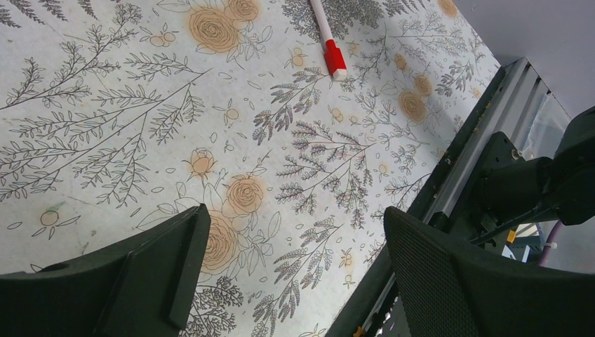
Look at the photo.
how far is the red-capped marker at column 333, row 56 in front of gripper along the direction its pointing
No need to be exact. 19 centimetres
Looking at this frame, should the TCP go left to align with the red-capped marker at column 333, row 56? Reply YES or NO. NO
